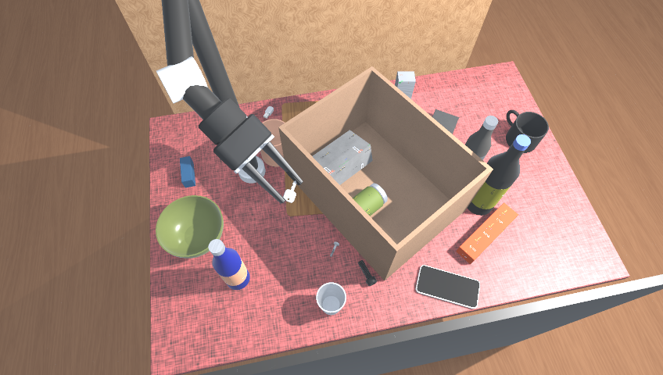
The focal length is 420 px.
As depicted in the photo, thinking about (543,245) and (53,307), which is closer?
(543,245)

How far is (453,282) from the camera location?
1.04 m

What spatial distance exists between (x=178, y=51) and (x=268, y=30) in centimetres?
77.3

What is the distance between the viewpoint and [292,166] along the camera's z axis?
110.4 centimetres

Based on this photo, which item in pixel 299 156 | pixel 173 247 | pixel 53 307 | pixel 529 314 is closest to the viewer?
pixel 529 314

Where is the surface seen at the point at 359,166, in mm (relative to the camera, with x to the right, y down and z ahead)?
(76, -57, 1160)

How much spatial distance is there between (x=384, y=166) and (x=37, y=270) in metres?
1.73

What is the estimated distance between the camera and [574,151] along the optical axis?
7.400 feet

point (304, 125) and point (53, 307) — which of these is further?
point (53, 307)

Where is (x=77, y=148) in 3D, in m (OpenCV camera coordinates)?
(-1.352, -0.206, 2.253)

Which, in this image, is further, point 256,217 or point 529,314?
point 256,217

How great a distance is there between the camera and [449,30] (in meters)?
1.56

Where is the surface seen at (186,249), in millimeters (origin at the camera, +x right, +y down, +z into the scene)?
(-370, 159, 1082)

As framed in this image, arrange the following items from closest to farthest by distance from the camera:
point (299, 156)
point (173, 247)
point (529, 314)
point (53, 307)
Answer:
point (529, 314) < point (299, 156) < point (173, 247) < point (53, 307)

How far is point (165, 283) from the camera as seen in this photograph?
104.9 centimetres

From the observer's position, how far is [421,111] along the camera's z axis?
1.02 meters

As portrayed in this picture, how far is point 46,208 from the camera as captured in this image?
2.09 m

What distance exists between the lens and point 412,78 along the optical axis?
1145mm

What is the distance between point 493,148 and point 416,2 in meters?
0.57

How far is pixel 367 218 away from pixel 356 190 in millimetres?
282

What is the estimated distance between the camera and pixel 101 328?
71.85 inches

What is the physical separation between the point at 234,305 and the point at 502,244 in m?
0.69

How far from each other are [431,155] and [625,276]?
56.7 cm
